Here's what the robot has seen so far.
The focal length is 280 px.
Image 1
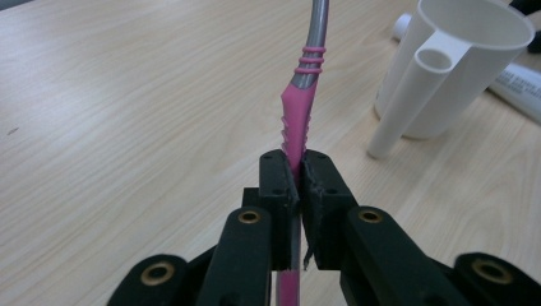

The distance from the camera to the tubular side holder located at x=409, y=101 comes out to 0.18 m.
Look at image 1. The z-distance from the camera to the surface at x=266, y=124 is 0.25 m.
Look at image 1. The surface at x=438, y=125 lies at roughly 0.24 m from the camera.
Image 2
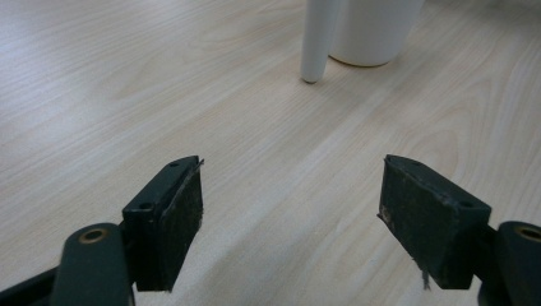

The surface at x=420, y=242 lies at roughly 0.08 m from the camera.
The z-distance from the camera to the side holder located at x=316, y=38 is 0.17 m.
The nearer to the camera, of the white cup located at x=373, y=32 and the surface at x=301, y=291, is the surface at x=301, y=291.
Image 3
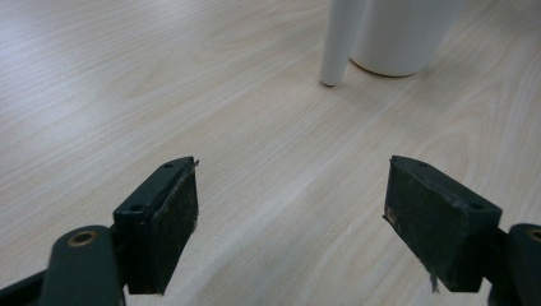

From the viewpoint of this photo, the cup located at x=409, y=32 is 0.19 m away.
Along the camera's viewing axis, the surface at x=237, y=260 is 0.13 m out.
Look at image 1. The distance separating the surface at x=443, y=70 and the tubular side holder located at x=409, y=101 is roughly 0.03 m.
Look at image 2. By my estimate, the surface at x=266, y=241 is 0.13 m from the camera.
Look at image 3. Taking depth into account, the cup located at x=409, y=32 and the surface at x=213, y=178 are 0.17 m apart.
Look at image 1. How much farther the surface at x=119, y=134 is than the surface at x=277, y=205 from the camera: 0.16 m.
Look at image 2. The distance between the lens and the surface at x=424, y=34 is 0.26 m.
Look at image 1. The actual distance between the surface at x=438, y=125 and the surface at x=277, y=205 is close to 0.22 m.
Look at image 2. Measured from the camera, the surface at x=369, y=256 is 0.13 m away.
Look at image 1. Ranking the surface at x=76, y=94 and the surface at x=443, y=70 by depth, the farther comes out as the surface at x=76, y=94.
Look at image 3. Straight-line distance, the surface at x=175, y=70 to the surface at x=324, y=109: 0.12 m.
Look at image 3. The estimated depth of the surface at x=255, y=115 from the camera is 0.19 m.
